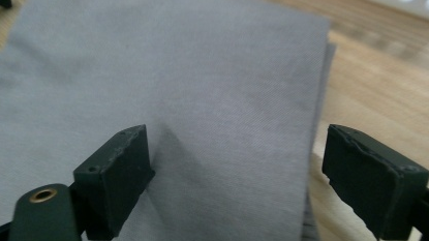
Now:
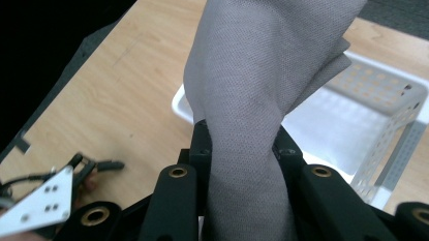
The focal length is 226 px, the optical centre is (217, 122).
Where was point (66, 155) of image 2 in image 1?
out of view
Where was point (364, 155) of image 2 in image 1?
out of view
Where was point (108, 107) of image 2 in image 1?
out of view
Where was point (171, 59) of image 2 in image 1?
out of view
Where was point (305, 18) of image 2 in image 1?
moved
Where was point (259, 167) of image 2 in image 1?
moved
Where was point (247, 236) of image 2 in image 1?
moved
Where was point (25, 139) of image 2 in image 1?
out of view
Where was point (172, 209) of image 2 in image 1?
on the gripper
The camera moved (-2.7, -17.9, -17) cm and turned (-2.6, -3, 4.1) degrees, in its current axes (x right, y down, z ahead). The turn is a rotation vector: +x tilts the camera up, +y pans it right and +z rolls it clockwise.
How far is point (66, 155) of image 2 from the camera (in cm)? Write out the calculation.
Match in image 1: out of view, so can't triangulate
Depth ≈ 42.1 cm
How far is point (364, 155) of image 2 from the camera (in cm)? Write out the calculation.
Match in image 1: out of view, so can't triangulate
Depth ≈ 29.8 cm
